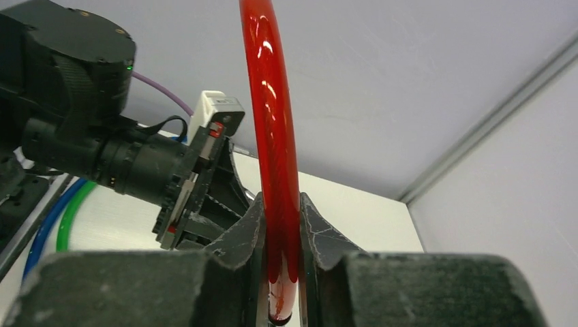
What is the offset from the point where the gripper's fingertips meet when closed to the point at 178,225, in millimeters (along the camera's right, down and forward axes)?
(-80, 29, 69)

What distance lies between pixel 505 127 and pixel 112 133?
0.690m

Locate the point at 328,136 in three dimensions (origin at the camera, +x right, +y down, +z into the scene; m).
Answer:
(0.091, -0.062, 0.649)

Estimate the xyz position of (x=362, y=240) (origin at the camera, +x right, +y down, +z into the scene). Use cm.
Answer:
(15.5, 15.8, 60.9)

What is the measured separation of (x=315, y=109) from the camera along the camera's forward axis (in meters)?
0.600

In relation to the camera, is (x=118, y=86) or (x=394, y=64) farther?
(x=394, y=64)

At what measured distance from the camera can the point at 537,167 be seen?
20.57 inches

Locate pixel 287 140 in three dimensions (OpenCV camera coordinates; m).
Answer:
(0.000, -0.008, 0.098)

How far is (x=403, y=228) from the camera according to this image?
694 mm

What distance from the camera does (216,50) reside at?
1.673 feet

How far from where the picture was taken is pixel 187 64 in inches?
20.75

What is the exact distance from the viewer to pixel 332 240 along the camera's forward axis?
85 millimetres

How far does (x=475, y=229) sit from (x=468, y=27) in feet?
1.268

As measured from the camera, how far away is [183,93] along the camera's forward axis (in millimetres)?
567

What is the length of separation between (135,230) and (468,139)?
0.675m

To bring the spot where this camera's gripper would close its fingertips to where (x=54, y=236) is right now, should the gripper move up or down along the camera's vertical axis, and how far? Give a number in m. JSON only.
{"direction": "down", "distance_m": 0.076}

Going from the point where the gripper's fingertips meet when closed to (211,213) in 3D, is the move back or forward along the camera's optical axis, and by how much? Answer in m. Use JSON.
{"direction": "forward", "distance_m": 0.084}

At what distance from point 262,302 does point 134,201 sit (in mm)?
441

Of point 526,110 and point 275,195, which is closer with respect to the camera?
point 275,195

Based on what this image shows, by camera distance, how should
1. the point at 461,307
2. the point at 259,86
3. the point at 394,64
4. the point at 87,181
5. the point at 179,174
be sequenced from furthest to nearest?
the point at 394,64, the point at 87,181, the point at 179,174, the point at 259,86, the point at 461,307

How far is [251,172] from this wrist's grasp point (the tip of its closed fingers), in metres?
0.464

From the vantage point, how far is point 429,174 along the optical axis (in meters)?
0.721

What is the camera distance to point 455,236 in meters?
0.634

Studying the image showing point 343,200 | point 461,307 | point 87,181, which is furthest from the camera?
point 343,200

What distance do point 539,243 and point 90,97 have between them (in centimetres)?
64.9

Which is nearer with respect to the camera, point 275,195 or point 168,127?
point 275,195

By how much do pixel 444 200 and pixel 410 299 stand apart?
75.0 centimetres
